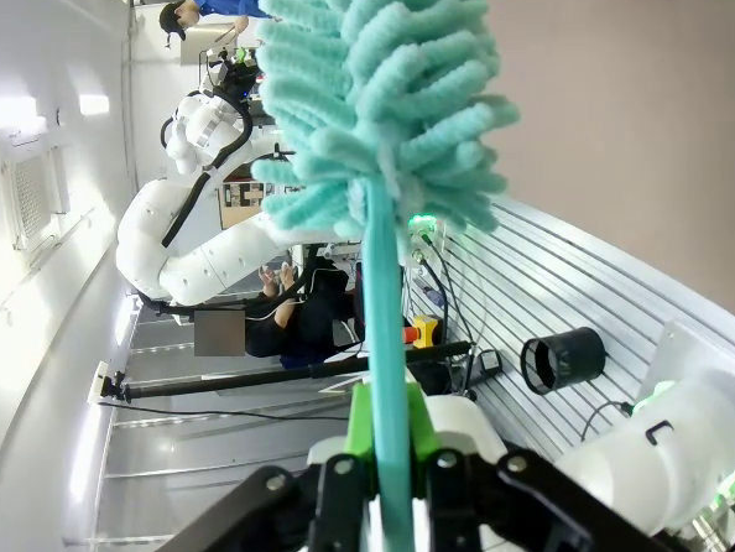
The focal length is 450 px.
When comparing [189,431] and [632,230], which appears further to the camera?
[189,431]

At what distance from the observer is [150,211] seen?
0.93 meters

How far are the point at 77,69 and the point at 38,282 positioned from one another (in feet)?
7.10

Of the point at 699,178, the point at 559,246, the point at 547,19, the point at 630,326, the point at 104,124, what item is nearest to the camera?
the point at 699,178

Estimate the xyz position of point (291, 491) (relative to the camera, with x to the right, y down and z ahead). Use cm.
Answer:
(-1.9, 5.5, 10.3)

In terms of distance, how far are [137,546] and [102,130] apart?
13.329ft

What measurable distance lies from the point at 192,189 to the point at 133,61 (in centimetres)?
555.8

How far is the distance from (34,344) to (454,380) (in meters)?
2.68

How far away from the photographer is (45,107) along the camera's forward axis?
2591 millimetres

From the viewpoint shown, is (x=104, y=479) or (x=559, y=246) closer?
(x=559, y=246)

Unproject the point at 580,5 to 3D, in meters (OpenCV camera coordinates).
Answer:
(0.214, -0.274, 0.354)

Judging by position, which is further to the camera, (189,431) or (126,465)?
(189,431)

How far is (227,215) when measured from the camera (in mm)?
3255

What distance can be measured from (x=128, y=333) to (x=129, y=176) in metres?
2.24

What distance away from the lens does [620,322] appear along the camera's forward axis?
1.750ft

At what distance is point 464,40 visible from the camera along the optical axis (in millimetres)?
124

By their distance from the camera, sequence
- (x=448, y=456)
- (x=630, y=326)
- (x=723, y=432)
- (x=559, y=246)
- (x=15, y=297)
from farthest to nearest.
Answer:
(x=15, y=297), (x=559, y=246), (x=630, y=326), (x=723, y=432), (x=448, y=456)

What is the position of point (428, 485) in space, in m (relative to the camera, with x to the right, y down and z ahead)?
(0.016, 0.053, 0.104)

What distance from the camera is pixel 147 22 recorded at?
485.2 cm

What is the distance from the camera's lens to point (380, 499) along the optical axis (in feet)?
0.37

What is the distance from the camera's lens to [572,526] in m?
0.08

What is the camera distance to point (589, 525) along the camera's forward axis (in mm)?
81

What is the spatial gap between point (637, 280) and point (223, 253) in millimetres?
762
